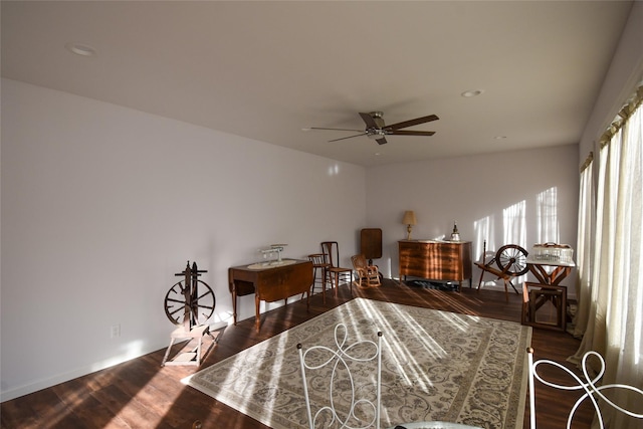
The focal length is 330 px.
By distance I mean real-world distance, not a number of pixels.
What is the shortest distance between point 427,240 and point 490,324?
2462 millimetres

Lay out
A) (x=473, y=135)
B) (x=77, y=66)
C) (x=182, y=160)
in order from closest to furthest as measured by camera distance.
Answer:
1. (x=77, y=66)
2. (x=182, y=160)
3. (x=473, y=135)

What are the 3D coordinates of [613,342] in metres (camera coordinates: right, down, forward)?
(1.85, 0.81, 2.07)

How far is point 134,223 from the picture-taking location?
3.28 m

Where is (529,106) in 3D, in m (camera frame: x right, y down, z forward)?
(2.14, -1.10, 3.35)

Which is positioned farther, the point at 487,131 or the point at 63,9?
the point at 487,131

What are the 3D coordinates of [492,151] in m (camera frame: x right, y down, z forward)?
(3.00, -1.11, 5.71)

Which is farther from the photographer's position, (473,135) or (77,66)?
(473,135)

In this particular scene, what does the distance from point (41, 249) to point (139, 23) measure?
6.74 feet

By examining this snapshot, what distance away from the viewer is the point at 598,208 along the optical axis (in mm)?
2879

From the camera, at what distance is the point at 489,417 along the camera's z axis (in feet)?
7.14

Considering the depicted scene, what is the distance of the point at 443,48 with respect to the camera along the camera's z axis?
2.17 meters

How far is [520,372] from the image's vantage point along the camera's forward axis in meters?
2.73

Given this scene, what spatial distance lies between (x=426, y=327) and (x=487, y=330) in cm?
67

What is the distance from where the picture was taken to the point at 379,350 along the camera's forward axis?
1.43 meters

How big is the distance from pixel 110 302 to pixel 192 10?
2684 mm

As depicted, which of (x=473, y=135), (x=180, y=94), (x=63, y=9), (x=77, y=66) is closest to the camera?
(x=63, y=9)

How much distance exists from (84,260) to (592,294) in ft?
15.2

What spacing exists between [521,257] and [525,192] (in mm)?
1123

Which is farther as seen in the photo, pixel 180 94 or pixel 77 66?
pixel 180 94

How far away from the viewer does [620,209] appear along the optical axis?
2092 millimetres

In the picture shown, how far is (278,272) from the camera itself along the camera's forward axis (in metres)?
4.09

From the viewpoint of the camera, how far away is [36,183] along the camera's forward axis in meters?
2.68
